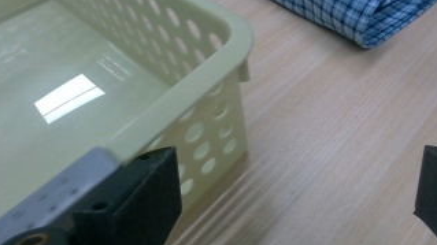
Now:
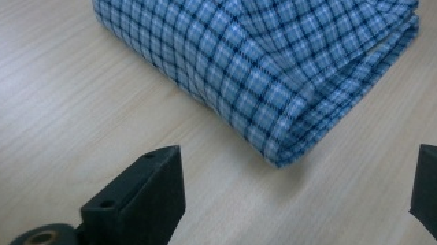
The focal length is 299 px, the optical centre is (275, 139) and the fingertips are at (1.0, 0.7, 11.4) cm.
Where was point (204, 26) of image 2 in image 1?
out of view
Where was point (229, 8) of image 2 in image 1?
out of view
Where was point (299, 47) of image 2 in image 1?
out of view
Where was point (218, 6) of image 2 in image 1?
out of view
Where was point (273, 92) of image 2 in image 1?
out of view
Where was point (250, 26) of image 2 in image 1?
out of view
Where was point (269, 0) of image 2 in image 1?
out of view
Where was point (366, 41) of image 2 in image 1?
out of view
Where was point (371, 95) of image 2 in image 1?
[424, 16]
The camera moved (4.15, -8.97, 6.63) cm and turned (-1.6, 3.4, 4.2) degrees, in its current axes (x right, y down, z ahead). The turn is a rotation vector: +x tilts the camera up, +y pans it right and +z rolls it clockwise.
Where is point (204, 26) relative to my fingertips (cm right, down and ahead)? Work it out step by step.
Same point in image 1: out of view, so can't triangulate
Estimated depth: about 14.1 cm
Right of the camera = (x - centre x) * depth / focal length = (204 - 275) * 14.1 / 299 = -3.3 cm
Down from the camera = (y - centre y) * depth / focal length = (26 - 139) * 14.1 / 299 = -5.3 cm
From the fingertips = (right, down, depth) - fingertips = (-3.3, -5.3, 14.1) - (1.0, 0.7, 11.4) = (-4.3, -6.0, 2.7) cm
Would closing now pinch that exact spot? no
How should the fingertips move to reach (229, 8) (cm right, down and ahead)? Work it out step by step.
Same point in image 1: out of view, so can't triangulate
Estimated depth: about 13.8 cm
Right of the camera = (x - centre x) * depth / focal length = (229 - 275) * 13.8 / 299 = -2.1 cm
Down from the camera = (y - centre y) * depth / focal length = (8 - 139) * 13.8 / 299 = -6.0 cm
From the fingertips = (right, down, depth) - fingertips = (-2.1, -6.0, 13.8) - (1.0, 0.7, 11.4) = (-3.1, -6.7, 2.4) cm
Would closing now pinch that exact spot? no
